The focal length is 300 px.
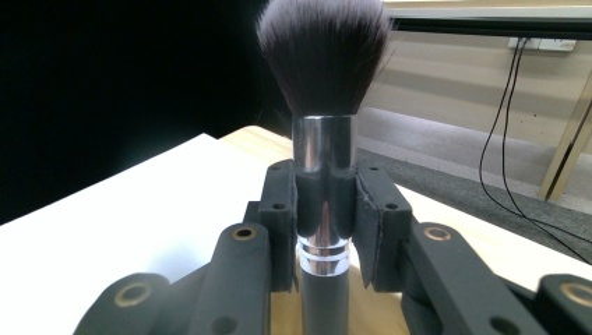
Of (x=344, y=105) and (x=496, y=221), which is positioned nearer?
(x=344, y=105)

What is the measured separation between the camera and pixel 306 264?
0.09 meters

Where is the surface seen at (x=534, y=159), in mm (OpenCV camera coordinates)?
(917, -27, 1158)

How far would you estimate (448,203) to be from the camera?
1.27m

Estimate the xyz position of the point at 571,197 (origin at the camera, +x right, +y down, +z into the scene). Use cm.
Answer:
(105.7, 11.8, 115.3)

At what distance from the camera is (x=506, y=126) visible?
3.800ft

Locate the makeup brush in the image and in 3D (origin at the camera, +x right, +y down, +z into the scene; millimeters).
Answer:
[323, 173], at (7, 2, 77)

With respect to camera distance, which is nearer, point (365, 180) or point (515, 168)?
point (365, 180)

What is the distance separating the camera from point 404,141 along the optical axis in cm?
152.0

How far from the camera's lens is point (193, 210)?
37.5 cm

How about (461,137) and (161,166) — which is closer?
(161,166)

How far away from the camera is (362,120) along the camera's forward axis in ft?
5.38

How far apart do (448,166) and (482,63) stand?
0.49 metres

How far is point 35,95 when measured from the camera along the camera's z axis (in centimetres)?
64.9

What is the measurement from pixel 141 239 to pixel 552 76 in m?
1.27

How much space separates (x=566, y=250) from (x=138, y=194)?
4.312ft

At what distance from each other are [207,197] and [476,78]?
45.67 inches

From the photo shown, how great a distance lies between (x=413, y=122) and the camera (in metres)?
1.42
